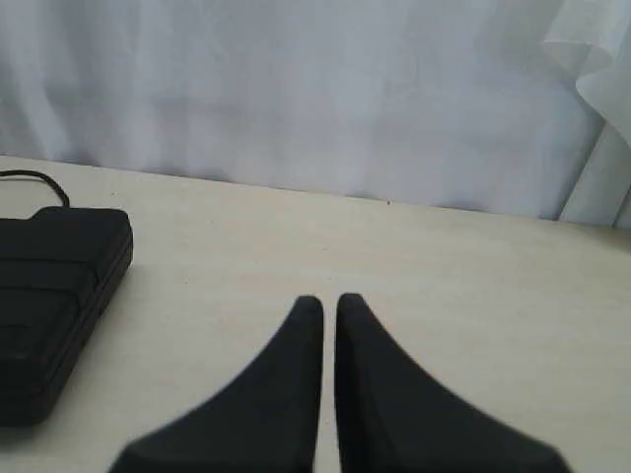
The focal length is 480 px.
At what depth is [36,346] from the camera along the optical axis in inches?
12.23

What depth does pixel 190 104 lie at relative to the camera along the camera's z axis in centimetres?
66.2

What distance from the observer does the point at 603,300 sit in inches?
22.62

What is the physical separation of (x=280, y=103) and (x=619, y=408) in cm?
50.1

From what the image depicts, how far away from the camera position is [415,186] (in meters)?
0.726

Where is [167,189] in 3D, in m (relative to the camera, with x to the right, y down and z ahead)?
(-0.208, -0.040, 0.687)

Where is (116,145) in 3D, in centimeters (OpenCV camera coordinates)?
(-28.3, -10.4, 69.9)

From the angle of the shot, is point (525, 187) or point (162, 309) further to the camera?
point (525, 187)

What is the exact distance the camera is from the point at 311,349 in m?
0.088

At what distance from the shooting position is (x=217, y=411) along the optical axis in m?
0.066

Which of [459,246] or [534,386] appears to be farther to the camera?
[459,246]

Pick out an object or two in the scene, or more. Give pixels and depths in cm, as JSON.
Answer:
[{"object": "case", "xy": [50, 296], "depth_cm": 35.5}]

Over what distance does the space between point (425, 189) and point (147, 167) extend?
413 mm

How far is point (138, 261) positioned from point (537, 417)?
1.321ft

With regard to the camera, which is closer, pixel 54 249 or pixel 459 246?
pixel 54 249

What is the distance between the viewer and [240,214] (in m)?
0.649

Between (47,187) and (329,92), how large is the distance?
0.390 metres

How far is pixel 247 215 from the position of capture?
64.9 cm
